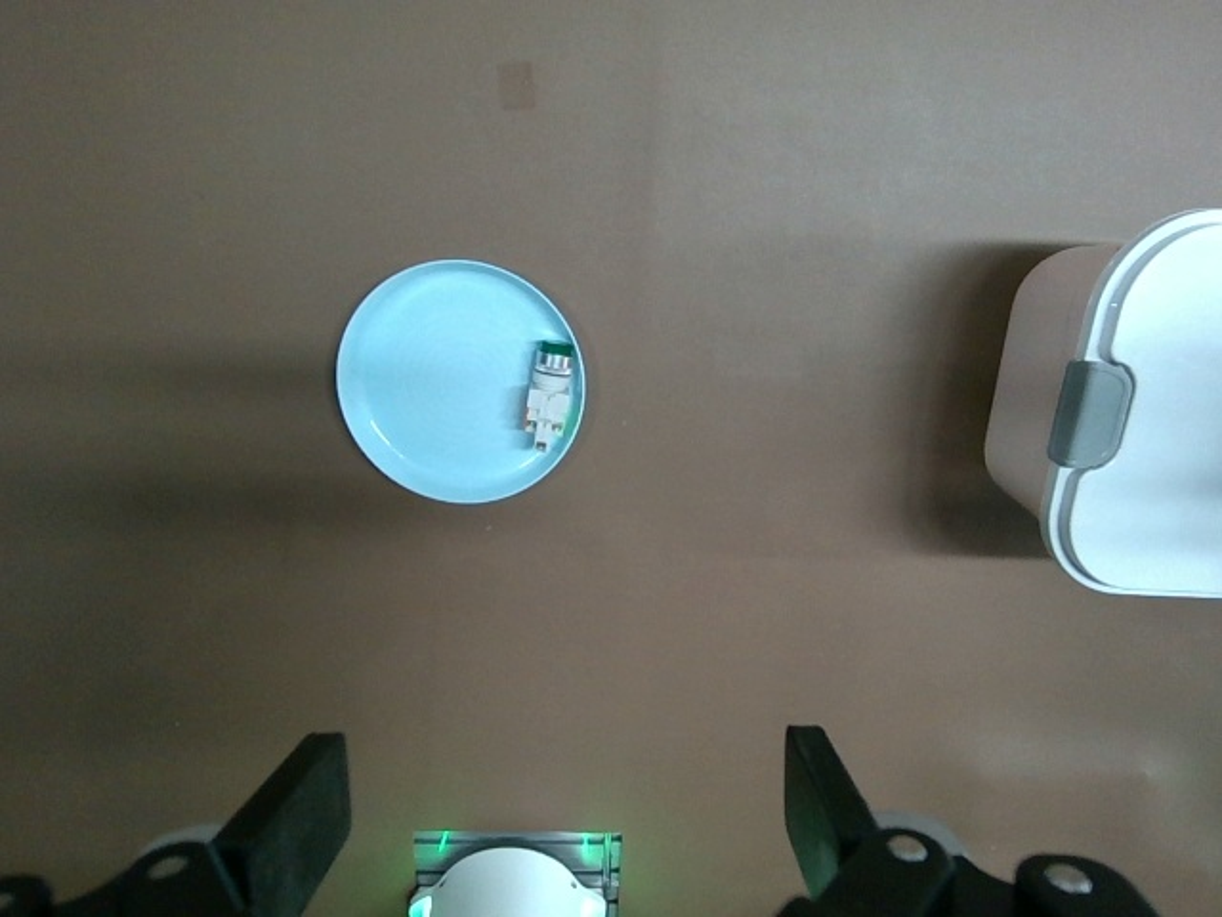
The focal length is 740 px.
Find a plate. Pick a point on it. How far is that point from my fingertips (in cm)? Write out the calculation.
Where the fingertips would meet: at (571, 746), depth: about 16.4 cm
Plate: at (430, 392), depth: about 56.8 cm
Forward = object depth - fingertip depth = 56.8 - 16.4 = 40.4 cm
Right of the fingertips: about -13.3 cm
Down from the fingertips: about -11.9 cm
Straight-line distance = sqrt(forward^2 + right^2 + down^2) = sqrt(40.4^2 + (-13.3)^2 + (-11.9)^2) = 44.2 cm
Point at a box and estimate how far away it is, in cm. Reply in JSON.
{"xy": [1146, 440], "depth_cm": 44.2}
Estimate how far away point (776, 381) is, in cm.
58.1
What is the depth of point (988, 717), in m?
0.681
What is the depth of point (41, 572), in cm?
60.2
